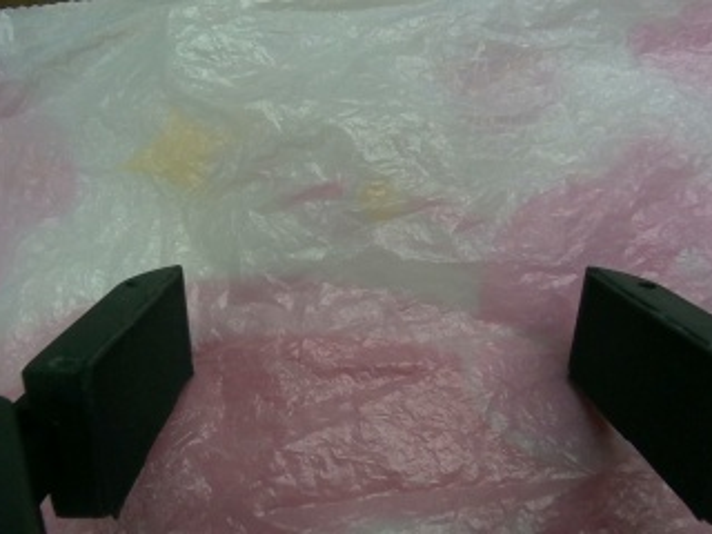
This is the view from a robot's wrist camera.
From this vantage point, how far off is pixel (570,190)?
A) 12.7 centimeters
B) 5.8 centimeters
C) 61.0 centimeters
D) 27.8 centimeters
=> A) 12.7 centimeters
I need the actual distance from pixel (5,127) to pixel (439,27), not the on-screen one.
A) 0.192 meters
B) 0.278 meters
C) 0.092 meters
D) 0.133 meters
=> D) 0.133 meters
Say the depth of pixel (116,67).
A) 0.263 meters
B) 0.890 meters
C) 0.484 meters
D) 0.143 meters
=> D) 0.143 meters
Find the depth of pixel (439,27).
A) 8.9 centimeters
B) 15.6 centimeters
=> B) 15.6 centimeters
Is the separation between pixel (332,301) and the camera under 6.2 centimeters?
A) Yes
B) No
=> B) No
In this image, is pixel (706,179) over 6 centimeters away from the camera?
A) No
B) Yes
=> B) Yes
